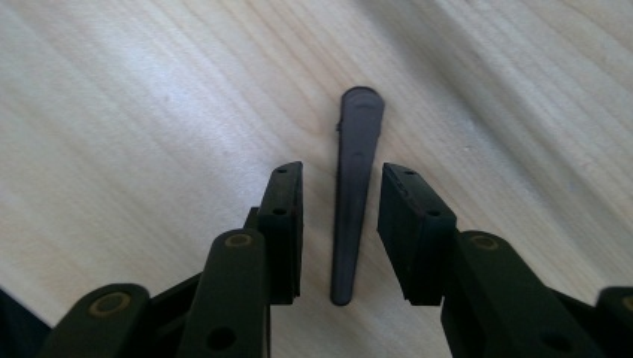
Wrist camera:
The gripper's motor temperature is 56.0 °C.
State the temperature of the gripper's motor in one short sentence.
The gripper's motor is at 56.0 °C.
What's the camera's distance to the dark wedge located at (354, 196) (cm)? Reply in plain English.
The dark wedge located at (354, 196) sits 10.6 cm from the camera.
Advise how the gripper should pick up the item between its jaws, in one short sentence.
Close the jaws gently on its long sides, then lift it straight up.
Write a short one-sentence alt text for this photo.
A black gripper's open jaws sit on either side of a slim, dark, tapered piece on a pale wood-grain surface.
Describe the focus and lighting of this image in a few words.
Slightly soft focus, with pale glare on the left.
